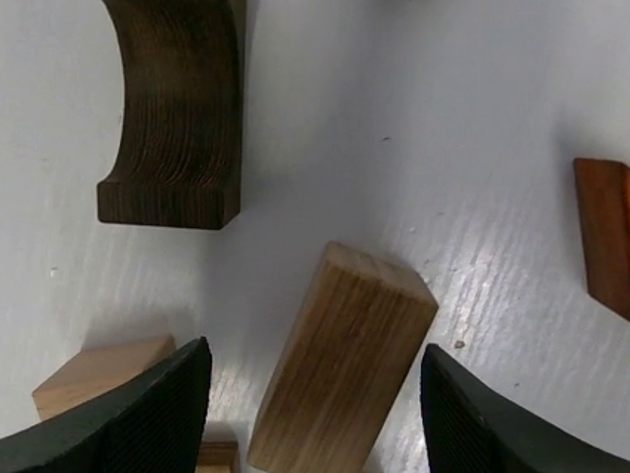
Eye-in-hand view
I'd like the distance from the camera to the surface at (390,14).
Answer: 0.157 m
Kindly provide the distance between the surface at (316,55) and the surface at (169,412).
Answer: 0.100 m
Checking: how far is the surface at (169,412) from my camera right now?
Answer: 0.114 m
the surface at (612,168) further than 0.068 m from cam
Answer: Yep
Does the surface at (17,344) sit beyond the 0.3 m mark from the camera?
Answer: Nope
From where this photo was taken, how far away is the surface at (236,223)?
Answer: 0.168 m
